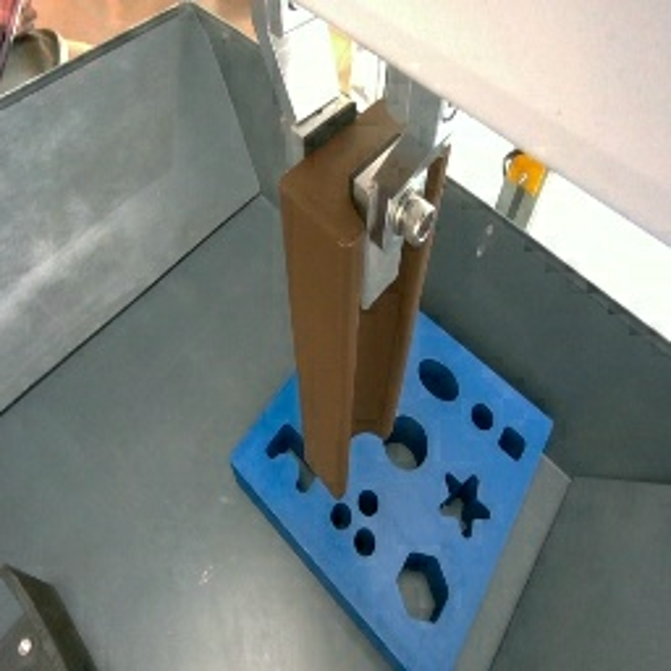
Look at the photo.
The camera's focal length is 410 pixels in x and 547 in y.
Input: Quick sanity check: the surface at [58, 119] more than 70 centimetres out from the camera?
Output: No
Input: Quick sanity check: the surface at [187, 520] more than 80 centimetres out from the camera?
Output: No
Input: Quick sanity check: the surface at [496, 218] more than 20 centimetres out from the camera?
Output: Yes
Input: Quick sanity check: the surface at [163, 124] more than 100 centimetres out from the camera?
Output: No
